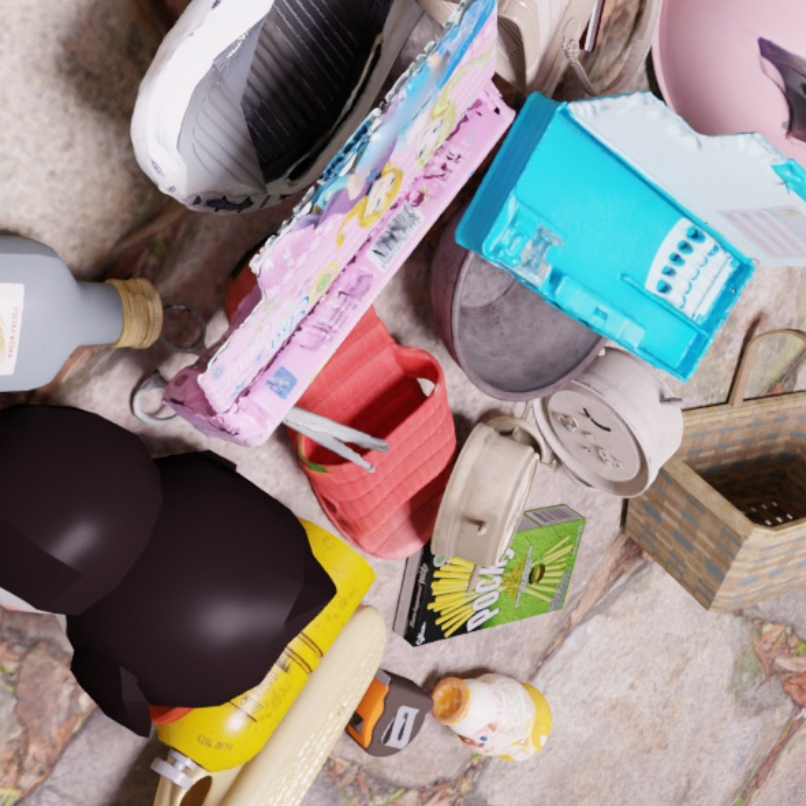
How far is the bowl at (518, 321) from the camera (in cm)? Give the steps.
Edges: (439, 235), (590, 364)
Real size ≈ 12.2 cm
Apparent size = √((590 − 439)² + (364 − 235)²) = 199 px
Focal length ≈ 1250 px
Distance = focal length × real size ÷ apparent size = 1250 × 12.2 ÷ 199 = 76.6 cm
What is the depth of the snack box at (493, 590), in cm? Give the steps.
Edges: (401, 599), (578, 550)
Real size ≈ 13.5 cm
Apparent size = √((578 − 401)² + (599 − 550)²) = 184 px
Distance = focal length × real size ÷ apparent size = 1250 × 13.5 ÷ 184 = 91.7 cm
